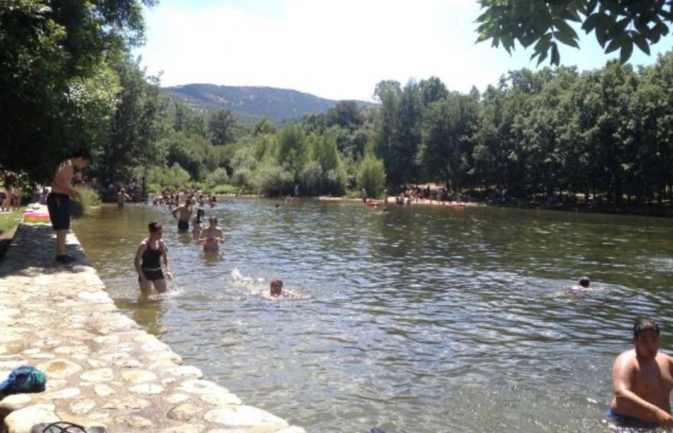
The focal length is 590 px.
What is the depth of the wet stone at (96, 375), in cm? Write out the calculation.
Edges: (80, 378), (113, 373)
True size ≈ 31.0 cm
Size in pixels = √((113 − 80)² + (378 − 373)²) = 33 px
Distance = focal length × true size ÷ size in pixels = 590 × 31.0 ÷ 33 = 554.2 cm
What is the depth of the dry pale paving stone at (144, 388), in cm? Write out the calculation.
Edges: (128, 388), (164, 388)
True size ≈ 31.3 cm
Size in pixels = 164 − 128 = 36 px
Distance = focal length × true size ÷ size in pixels = 590 × 31.3 ÷ 36 = 513.0 cm
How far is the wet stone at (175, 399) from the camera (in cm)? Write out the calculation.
Edges: (165, 401), (188, 395)
True size ≈ 20.1 cm
Size in pixels = √((188 − 165)² + (401 − 395)²) = 24 px
Distance = focal length × true size ÷ size in pixels = 590 × 20.1 ÷ 24 = 494.1 cm
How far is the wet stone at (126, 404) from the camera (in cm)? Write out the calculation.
Edges: (103, 404), (150, 404)
True size ≈ 38.2 cm
Size in pixels = 150 − 103 = 47 px
Distance = focal length × true size ÷ size in pixels = 590 × 38.2 ÷ 47 = 479.5 cm
